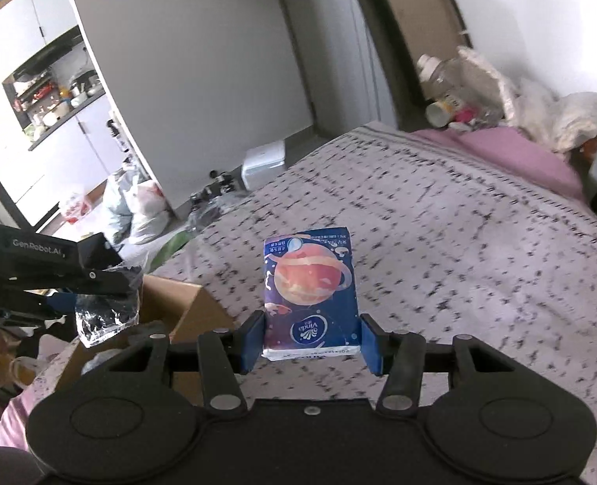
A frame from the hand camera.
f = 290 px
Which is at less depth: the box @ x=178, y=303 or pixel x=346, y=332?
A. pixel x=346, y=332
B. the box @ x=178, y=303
A. pixel x=346, y=332
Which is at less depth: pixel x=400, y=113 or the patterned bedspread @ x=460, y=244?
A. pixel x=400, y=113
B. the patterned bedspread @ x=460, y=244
B. the patterned bedspread @ x=460, y=244
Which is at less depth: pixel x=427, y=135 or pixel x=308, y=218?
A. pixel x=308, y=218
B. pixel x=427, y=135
A. pixel x=308, y=218
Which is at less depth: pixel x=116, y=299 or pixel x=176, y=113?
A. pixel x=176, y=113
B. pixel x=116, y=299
B. pixel x=116, y=299
